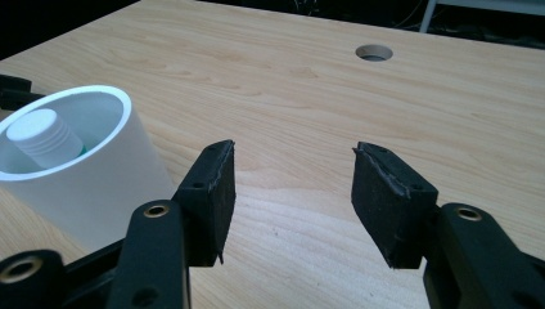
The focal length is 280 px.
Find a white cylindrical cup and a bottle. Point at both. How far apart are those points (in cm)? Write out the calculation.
White cylindrical cup: pixel (85, 193), depth ≈ 15.6 cm
Bottle: pixel (40, 133), depth ≈ 14.9 cm
Offset in the image plane ≈ 3.8 cm
Depth offset = 15.6 - 14.9 = 0.7 cm
Straight-line distance = √(offset in the image plane² + depth offset²) = √(3.8² + 0.7²) = 3.9 cm
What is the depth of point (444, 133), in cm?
26.9
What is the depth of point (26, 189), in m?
0.144
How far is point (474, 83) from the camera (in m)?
0.321
